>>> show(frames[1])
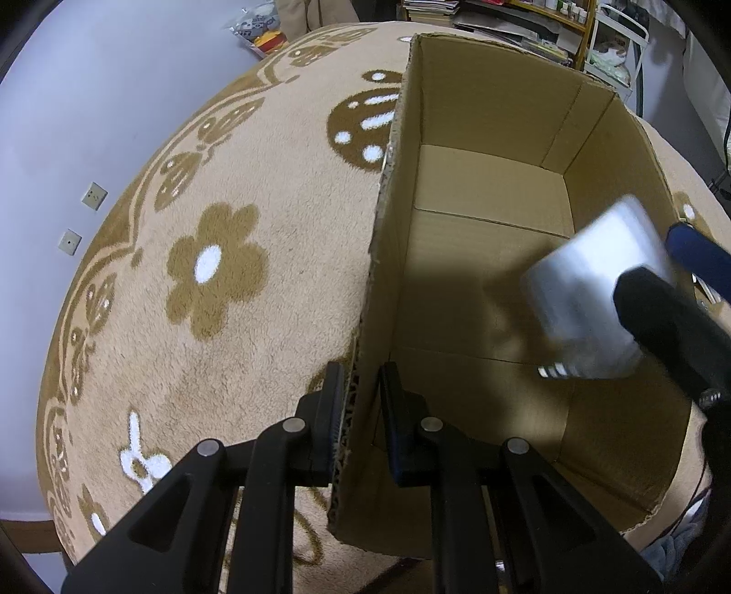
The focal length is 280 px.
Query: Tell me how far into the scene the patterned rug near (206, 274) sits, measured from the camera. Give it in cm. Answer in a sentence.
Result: The range from the camera to the patterned rug near (206, 274) is 21.3 cm.
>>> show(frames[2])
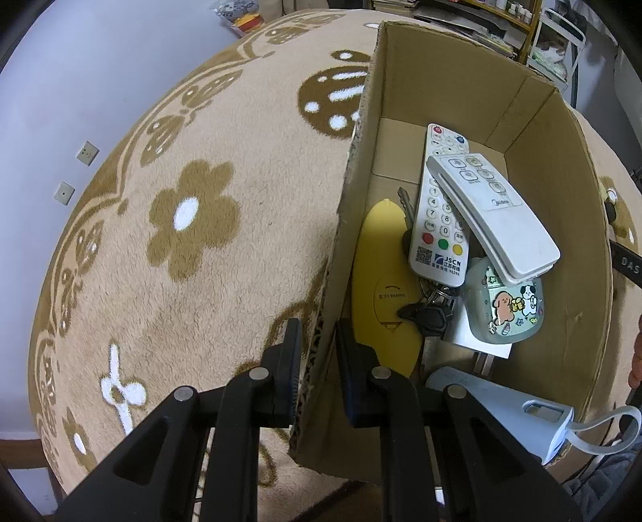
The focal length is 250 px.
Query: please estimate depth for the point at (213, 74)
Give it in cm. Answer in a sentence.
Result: The point at (213, 74) appears at a camera distance of 29.3 cm.
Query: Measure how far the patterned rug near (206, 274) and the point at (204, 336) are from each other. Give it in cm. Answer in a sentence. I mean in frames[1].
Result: The estimated distance from the point at (204, 336) to the patterned rug near (206, 274) is 5.3 cm.
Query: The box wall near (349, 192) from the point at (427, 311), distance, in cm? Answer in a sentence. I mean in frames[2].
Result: Between the box wall near (349, 192) and the point at (427, 311), the distance is 10.8 cm.
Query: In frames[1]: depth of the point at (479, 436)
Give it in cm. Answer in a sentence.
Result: The camera is separated from the point at (479, 436) by 15.3 cm.
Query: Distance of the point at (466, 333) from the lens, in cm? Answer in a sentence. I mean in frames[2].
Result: Looking through the camera, the point at (466, 333) is about 13.4 cm away.
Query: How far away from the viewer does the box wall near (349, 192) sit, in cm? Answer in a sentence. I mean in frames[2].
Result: The depth at the box wall near (349, 192) is 8.4 cm.
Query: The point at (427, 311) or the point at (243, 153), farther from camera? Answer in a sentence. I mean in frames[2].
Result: Between the point at (427, 311) and the point at (243, 153), the more distant from the lens is the point at (243, 153).
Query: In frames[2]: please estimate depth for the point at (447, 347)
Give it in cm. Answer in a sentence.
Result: The point at (447, 347) has a depth from the camera of 15.6 cm.
